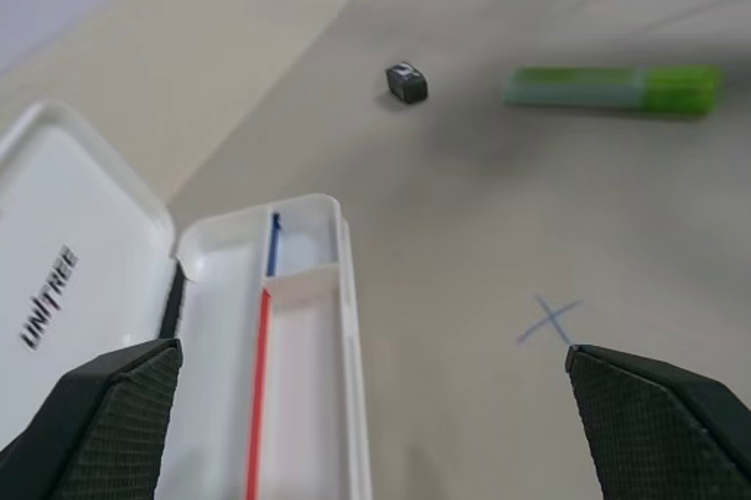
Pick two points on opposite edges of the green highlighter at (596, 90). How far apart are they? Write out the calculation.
Actual size ≈ 10.9 cm
Opposite edges: (503, 90), (715, 90)
Size in the image = 715 − 503 = 212 px
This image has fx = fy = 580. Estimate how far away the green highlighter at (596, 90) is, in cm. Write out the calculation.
Distance from the camera = focal length × actual size ÷ size in the image = 580 × 10.9 ÷ 212 = 29.8 cm
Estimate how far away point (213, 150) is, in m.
0.415
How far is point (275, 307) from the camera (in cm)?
26.5
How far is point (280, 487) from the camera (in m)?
0.204
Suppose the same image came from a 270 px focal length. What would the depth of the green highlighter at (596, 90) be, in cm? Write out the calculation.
Distance from the camera = focal length × actual size ÷ size in the image = 270 × 10.9 ÷ 212 = 13.9 cm
